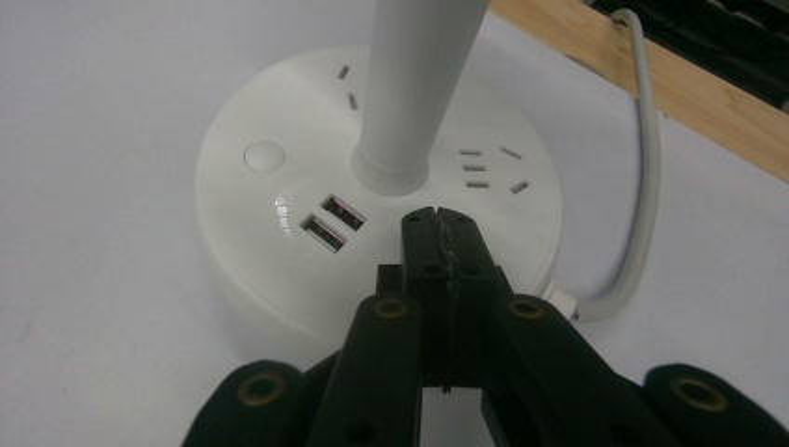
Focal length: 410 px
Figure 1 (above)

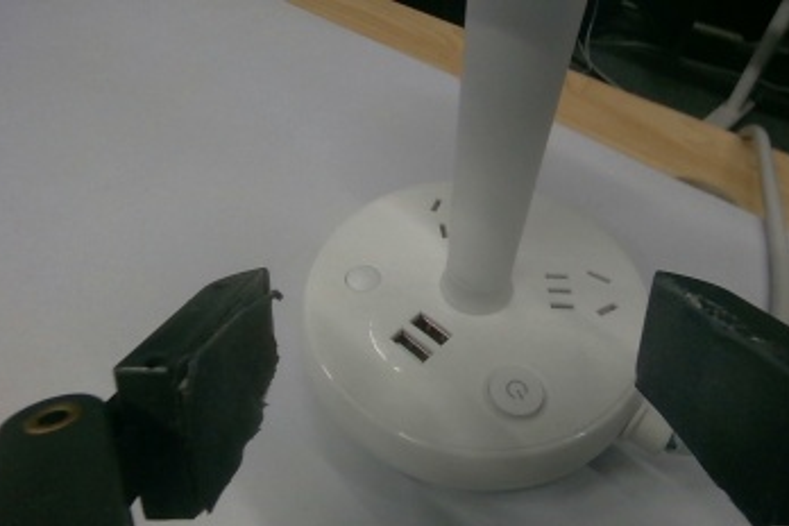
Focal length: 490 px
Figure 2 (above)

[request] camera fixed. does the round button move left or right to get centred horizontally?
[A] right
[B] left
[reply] [B] left
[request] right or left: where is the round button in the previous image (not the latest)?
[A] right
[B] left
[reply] [B] left
